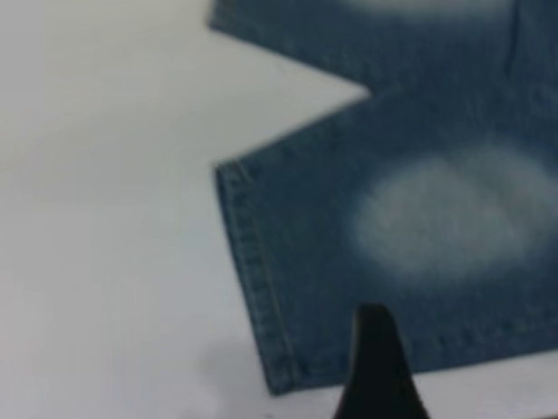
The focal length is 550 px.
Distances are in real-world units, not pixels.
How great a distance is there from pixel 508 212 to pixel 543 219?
2.4cm

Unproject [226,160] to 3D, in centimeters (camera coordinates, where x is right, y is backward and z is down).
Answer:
(-4.2, -43.6, -3.9)

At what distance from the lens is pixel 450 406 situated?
1.206 ft

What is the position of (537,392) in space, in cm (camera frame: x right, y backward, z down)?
(17.1, -36.8, 12.1)

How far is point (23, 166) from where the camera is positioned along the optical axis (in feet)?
1.45

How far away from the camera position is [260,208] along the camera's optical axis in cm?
41.7

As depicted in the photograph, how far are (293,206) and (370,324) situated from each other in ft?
1.00

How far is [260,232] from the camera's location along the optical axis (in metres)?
0.41

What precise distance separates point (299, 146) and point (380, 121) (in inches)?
2.62

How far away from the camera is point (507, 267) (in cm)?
39.1

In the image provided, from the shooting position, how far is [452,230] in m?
0.40

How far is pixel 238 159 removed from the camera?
43.3 centimetres

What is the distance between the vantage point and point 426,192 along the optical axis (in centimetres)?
41.3

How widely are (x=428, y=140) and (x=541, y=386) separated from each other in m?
0.19

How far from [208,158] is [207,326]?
131 mm

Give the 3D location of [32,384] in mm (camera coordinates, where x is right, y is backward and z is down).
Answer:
(-170, -386, 121)

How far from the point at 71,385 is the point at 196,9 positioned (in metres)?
0.32

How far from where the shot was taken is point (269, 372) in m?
0.38
